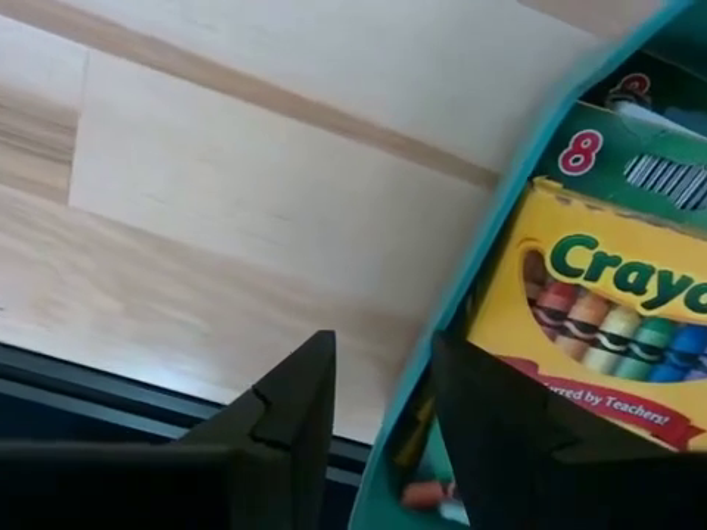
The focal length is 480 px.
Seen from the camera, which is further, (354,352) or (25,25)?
(354,352)

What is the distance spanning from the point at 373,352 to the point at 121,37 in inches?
4.62

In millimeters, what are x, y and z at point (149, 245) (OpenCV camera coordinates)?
(-62, -6, 143)

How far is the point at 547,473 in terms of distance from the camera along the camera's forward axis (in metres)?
0.06

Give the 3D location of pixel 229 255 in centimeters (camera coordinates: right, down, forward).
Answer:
(-3.8, -0.3, 14.6)

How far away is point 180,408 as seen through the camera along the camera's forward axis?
168 millimetres

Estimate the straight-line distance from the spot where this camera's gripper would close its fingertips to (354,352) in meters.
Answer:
0.05

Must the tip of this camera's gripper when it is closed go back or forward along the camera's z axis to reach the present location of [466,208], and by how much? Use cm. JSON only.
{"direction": "forward", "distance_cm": 3.3}

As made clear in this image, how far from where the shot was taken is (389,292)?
0.15 m

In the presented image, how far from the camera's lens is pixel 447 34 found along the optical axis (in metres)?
0.12

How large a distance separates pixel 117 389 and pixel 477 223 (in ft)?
0.44

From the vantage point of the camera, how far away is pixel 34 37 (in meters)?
0.12

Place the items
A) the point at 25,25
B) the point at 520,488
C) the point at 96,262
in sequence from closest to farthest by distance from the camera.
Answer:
1. the point at 520,488
2. the point at 25,25
3. the point at 96,262

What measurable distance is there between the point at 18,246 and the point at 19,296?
18 mm

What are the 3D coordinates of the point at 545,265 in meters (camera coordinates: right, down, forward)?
(0.045, 0.000, 0.113)

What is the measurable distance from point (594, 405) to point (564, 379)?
11 millimetres

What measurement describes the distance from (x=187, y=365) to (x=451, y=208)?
0.333 ft

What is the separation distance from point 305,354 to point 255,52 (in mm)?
80

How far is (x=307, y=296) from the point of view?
153 mm

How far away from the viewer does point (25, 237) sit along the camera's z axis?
0.462 feet

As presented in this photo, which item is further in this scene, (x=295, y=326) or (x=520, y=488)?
(x=295, y=326)

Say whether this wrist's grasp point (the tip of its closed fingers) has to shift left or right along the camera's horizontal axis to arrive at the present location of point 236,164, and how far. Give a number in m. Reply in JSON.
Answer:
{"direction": "left", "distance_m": 0.040}

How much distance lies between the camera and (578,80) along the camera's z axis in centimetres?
12.8

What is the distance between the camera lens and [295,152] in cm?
13.3

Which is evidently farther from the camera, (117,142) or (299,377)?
(117,142)

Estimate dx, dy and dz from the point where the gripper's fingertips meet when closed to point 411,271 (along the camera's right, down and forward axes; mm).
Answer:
(11, -17, 41)

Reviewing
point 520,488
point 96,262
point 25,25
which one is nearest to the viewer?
point 520,488
